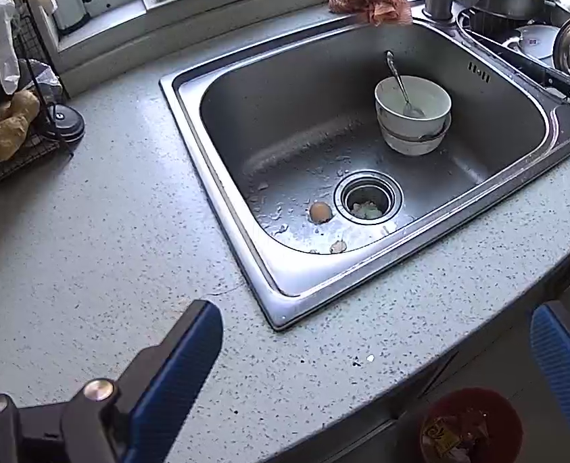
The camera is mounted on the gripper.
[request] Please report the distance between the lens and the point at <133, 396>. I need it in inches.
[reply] 3.3 in
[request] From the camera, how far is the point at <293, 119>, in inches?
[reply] 26.5 in
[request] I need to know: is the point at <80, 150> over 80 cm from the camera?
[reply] no
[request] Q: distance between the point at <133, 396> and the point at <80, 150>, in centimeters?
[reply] 48.9 cm
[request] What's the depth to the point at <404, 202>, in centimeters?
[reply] 62.3 cm
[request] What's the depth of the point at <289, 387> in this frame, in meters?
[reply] 0.301 m
